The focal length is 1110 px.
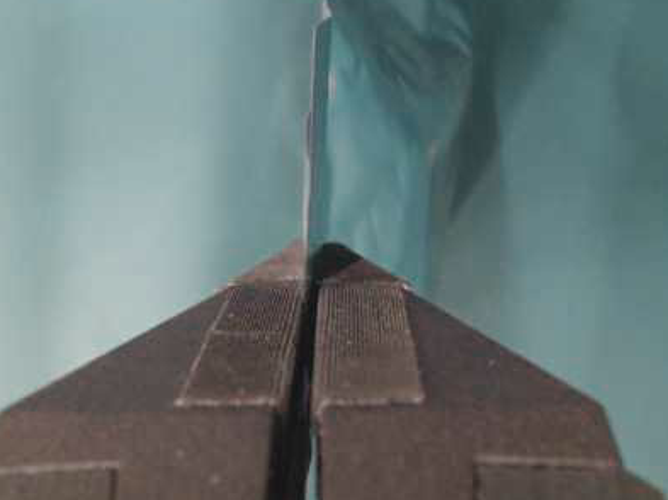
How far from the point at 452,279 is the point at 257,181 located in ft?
0.199

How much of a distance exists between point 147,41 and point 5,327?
0.095 meters

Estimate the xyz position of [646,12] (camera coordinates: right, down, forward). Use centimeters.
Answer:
(7.9, -6.0, 27.7)

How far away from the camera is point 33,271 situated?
31.8cm

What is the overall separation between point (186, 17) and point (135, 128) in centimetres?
3.4

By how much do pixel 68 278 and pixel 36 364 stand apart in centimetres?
2.9

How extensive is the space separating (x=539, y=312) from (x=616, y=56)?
74mm

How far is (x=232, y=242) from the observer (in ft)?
1.016

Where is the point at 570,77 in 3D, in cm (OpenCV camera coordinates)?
(6.1, -4.5, 28.6)

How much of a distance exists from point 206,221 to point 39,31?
68mm

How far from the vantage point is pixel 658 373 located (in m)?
0.304

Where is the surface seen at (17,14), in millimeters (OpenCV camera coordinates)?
(-85, -63, 295)

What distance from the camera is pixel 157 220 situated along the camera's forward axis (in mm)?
309

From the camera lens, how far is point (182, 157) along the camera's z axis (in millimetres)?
303

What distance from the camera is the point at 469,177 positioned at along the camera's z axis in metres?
0.297

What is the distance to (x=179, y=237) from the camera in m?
0.310

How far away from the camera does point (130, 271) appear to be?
1.033 feet

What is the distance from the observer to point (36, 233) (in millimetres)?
316
